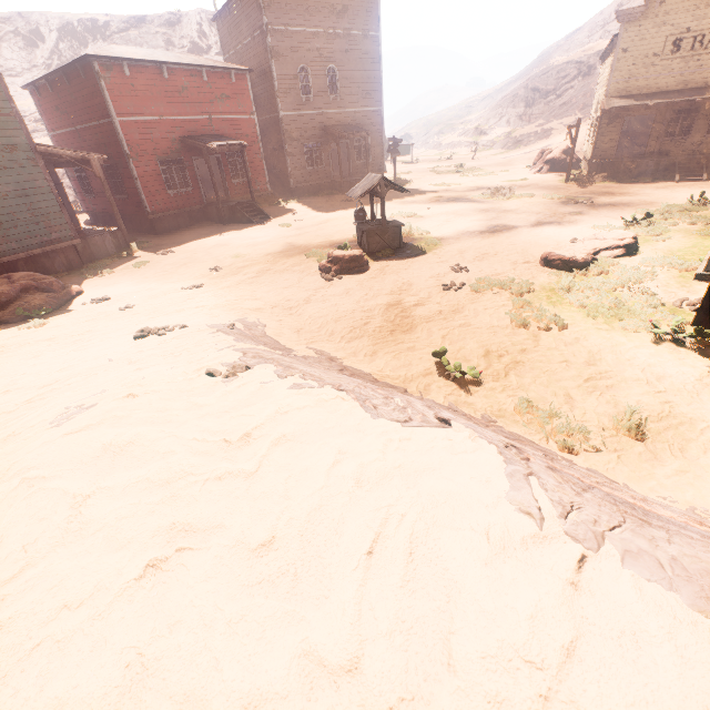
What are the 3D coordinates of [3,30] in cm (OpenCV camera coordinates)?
(-4649, -4296, 4700)

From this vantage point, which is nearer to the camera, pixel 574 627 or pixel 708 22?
pixel 574 627

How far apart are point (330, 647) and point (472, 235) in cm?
1402

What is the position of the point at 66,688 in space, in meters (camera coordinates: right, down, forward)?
(-0.67, 0.78, 0.83)

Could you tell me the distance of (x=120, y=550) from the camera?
1109 mm

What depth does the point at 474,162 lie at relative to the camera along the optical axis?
38875 mm

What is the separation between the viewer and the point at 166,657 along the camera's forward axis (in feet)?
2.82

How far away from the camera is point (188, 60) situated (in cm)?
1752

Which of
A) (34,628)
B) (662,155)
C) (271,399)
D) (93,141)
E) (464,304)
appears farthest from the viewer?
(662,155)

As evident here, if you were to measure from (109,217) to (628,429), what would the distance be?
83.2ft

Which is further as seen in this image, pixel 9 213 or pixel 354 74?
pixel 354 74

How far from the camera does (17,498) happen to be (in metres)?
1.36

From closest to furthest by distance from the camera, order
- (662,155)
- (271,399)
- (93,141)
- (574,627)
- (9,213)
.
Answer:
(574,627), (271,399), (9,213), (93,141), (662,155)

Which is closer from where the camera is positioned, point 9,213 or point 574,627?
point 574,627

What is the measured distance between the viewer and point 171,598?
0.98 metres

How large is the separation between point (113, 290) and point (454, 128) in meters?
70.1

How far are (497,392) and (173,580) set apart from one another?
16.8ft

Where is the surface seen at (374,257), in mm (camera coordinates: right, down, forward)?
(645, -3224, 11789)

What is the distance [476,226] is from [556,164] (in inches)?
702

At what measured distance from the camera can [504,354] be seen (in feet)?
20.5

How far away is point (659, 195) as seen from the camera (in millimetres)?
16531

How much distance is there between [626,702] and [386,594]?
1.77ft

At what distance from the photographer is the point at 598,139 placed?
22234 mm
